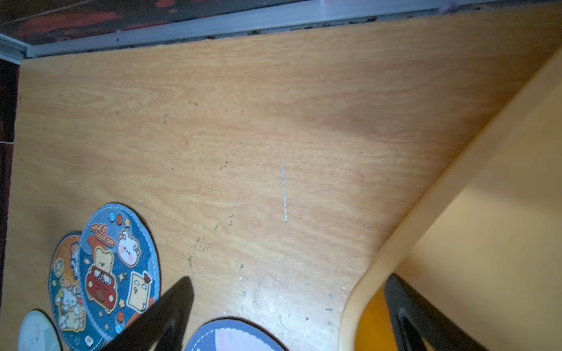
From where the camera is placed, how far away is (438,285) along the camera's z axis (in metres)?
0.138

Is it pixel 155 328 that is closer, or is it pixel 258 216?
pixel 155 328

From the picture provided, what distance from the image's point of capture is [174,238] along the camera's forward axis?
237mm

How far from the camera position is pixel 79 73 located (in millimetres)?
333

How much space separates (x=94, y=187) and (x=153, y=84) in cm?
18.1

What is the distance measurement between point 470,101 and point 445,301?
0.428 feet

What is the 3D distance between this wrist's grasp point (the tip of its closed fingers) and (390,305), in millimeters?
53

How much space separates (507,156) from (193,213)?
27.2 centimetres

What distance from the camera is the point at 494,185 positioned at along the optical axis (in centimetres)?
12.8

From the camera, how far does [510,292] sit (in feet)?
0.408

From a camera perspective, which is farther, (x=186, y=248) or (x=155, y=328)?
(x=186, y=248)

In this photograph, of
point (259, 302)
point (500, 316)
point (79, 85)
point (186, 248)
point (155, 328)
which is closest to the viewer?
point (155, 328)

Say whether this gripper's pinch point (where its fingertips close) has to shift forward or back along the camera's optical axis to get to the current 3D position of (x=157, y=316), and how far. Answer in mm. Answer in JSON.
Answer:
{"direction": "back", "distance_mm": 21}

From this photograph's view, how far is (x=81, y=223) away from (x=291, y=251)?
360 mm

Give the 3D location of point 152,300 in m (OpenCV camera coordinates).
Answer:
(-0.165, 0.149, 0.249)

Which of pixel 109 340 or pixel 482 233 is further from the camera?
pixel 109 340

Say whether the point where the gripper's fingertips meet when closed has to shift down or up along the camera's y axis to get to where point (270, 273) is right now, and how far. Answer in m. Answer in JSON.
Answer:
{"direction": "down", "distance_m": 0.038}

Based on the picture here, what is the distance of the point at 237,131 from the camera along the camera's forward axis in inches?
8.18

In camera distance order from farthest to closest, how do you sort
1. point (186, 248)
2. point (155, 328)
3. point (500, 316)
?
point (186, 248) → point (500, 316) → point (155, 328)

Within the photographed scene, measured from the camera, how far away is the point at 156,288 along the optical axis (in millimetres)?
246

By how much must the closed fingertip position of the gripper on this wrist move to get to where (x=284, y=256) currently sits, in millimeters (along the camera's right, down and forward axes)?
(2, 21, 89)

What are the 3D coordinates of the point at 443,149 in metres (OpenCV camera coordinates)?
(0.114, -0.017, 0.139)

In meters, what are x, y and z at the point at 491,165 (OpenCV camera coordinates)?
(0.137, -0.006, 0.129)

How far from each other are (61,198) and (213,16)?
387 millimetres

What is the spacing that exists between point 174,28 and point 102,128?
18.4 cm

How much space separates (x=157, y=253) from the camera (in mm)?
248

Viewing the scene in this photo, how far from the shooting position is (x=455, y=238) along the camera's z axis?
5.32 inches
